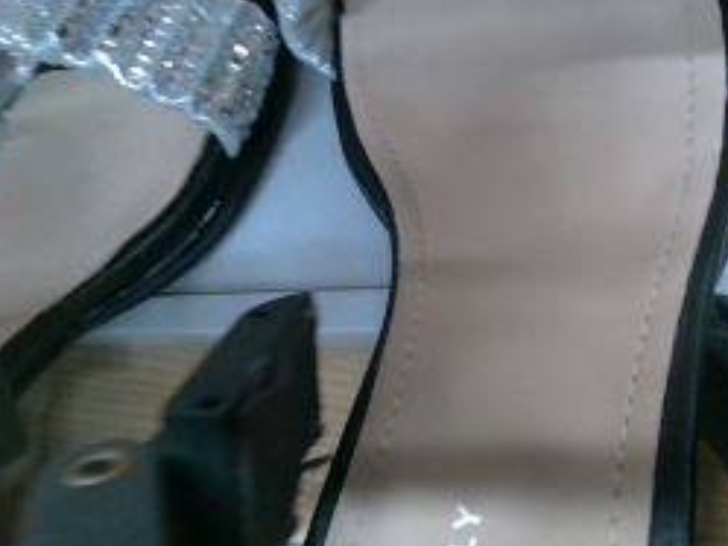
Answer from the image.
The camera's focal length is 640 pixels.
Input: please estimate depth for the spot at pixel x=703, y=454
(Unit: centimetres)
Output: 9.8
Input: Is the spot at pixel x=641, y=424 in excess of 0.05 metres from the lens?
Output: Yep
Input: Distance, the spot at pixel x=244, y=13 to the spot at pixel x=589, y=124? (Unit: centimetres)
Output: 8.1
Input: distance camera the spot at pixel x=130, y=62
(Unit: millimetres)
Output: 139
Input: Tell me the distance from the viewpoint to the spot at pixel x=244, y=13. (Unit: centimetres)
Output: 14.4
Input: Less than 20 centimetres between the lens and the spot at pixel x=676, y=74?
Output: Yep
